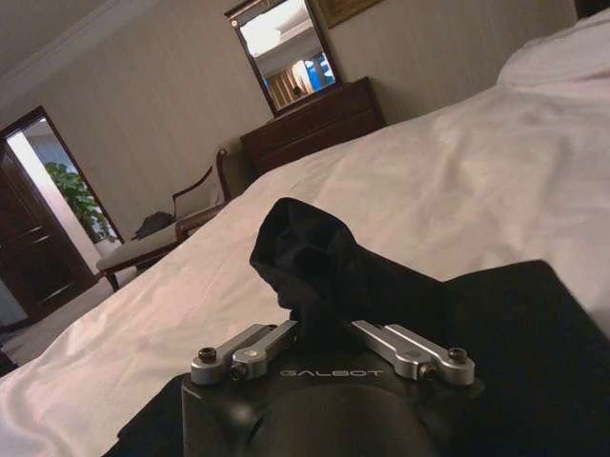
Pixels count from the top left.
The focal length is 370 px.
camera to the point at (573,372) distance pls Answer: 180 millimeters.
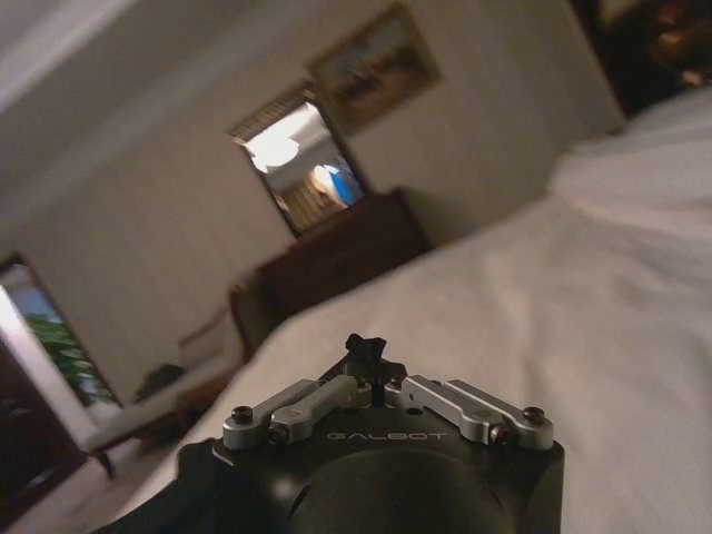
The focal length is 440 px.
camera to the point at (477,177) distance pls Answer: 3162 millimeters.
